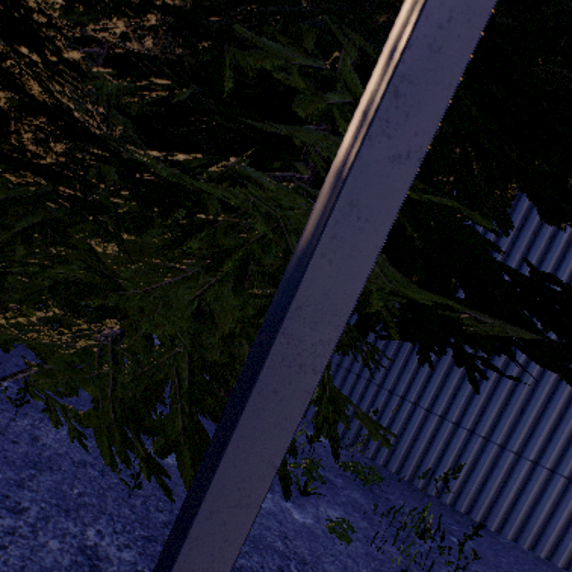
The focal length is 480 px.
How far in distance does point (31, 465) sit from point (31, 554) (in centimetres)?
84

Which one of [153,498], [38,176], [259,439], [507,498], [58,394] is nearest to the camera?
[259,439]

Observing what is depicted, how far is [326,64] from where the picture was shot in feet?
14.4

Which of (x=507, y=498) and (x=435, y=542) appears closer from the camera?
(x=435, y=542)

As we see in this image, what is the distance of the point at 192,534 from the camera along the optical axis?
1.32 metres

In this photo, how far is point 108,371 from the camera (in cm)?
273

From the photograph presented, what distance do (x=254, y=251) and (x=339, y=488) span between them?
2828mm

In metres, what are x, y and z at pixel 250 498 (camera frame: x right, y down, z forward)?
(-0.11, 0.63, 1.36)

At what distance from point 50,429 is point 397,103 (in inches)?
128

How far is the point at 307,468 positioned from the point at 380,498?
3.85ft

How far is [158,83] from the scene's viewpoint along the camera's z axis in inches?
190

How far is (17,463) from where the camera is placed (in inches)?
107

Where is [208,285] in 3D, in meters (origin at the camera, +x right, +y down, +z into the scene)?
(-0.71, 0.01, 4.27)

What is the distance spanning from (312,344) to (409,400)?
587 centimetres

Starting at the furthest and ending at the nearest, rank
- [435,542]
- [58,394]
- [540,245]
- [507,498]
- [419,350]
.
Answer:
[540,245] → [507,498] → [419,350] → [435,542] → [58,394]

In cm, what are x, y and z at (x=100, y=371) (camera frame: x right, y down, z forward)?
(-110, 51, 270)

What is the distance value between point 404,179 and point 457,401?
19.1 feet

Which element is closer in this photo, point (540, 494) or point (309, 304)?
point (309, 304)

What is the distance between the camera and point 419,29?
137 cm

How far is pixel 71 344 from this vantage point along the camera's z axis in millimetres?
2806

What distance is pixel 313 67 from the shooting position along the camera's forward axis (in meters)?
4.13

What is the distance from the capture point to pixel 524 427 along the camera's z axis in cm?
621

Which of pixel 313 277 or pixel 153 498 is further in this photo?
pixel 153 498
